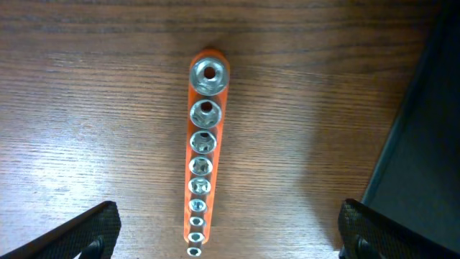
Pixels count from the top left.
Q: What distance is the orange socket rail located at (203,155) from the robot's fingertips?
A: The orange socket rail located at (203,155) is 1.2 inches away.
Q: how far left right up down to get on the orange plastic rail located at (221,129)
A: 0.2 inches left and 0.9 inches up.
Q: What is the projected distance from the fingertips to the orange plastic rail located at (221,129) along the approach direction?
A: Roughly 1.2 inches.
